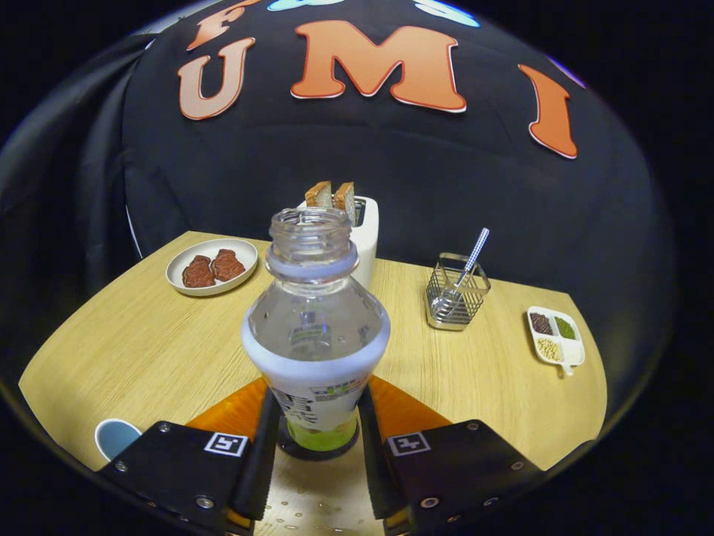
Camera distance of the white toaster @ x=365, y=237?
259 mm.
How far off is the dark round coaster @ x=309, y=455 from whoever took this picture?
160 mm.
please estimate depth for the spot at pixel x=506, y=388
246 mm.
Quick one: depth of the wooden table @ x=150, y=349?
240 mm.
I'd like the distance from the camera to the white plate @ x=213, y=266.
418 mm.
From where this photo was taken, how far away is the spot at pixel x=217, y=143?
476 mm.
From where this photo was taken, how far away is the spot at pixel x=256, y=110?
406 mm.
